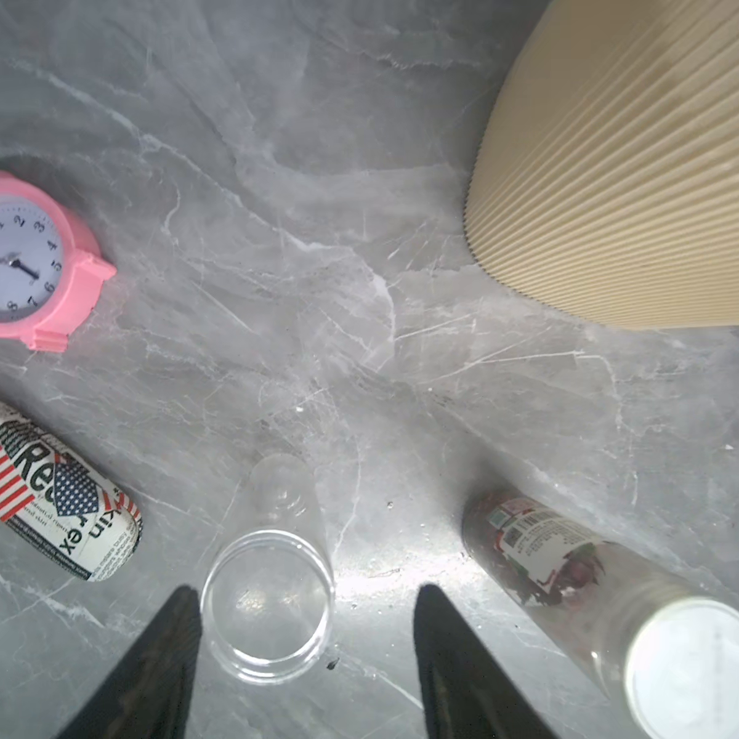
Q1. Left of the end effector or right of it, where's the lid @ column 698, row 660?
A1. right

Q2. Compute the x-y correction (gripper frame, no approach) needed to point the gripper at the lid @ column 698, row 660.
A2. 160 mm right, then 89 mm down

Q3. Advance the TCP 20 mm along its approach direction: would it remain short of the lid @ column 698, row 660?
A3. yes

